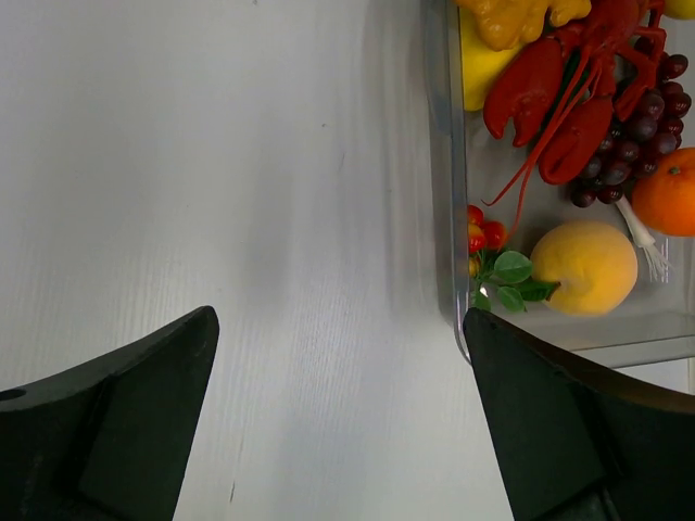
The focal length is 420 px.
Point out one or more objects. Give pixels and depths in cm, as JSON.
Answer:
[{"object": "food", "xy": [584, 266], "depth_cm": 32.0}, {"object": "tray", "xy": [443, 163], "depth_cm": 28.5}]

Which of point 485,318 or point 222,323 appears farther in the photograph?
point 222,323

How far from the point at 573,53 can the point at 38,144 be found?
0.394m

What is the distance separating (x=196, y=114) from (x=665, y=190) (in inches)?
15.25

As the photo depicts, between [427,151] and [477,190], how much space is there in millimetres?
57

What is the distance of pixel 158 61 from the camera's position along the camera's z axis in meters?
0.312

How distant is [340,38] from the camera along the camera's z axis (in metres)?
0.345

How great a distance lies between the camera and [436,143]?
359mm

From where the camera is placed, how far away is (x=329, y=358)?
1.136 ft

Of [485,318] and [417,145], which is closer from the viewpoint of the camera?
[485,318]

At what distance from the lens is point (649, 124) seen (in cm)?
33.3

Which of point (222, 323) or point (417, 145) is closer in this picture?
point (222, 323)

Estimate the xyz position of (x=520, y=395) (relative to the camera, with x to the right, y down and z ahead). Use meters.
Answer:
(0.043, 0.033, 0.105)

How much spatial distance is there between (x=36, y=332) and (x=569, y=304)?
0.400 metres

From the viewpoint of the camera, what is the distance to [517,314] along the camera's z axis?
37.5 cm

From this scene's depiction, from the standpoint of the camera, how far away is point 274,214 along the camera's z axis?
0.334 metres

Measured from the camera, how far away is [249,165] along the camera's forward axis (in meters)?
0.329

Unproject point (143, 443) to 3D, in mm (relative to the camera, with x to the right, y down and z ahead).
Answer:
(-46, 40, 95)
